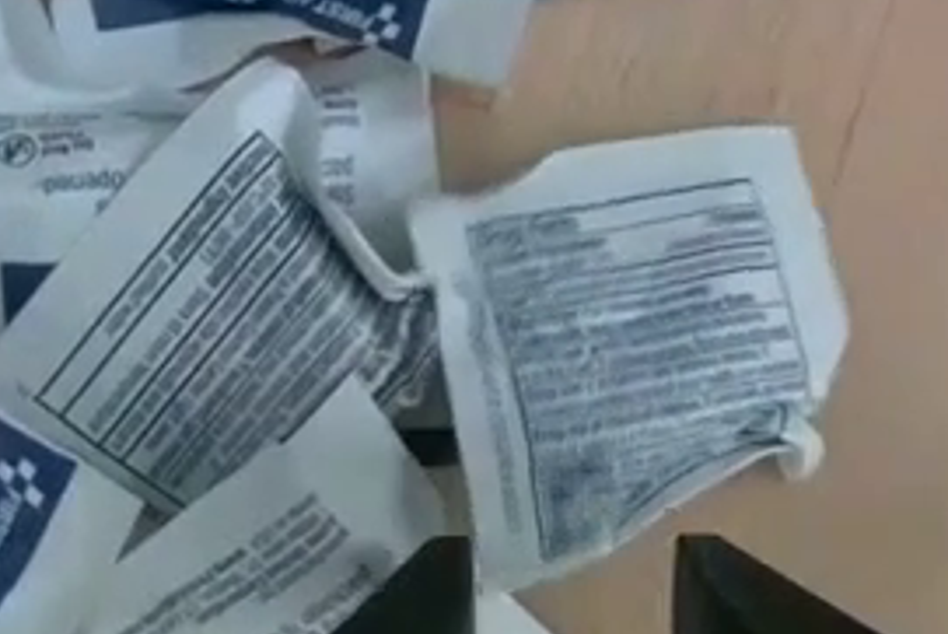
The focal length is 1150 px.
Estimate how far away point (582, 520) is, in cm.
13.0
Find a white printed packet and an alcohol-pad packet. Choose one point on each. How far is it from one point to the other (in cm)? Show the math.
White printed packet: at (631, 274), depth ≈ 13.2 cm
Alcohol-pad packet: at (222, 302), depth ≈ 12.1 cm
Offset in the image plane ≈ 4.5 cm
Depth offset = 13.2 − 12.1 = 1.1 cm
Total distance = √(offset in the image plane² + depth offset²) = √(4.5² + 1.1²) = 4.6 cm
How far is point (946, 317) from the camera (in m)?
0.149
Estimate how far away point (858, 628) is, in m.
0.089
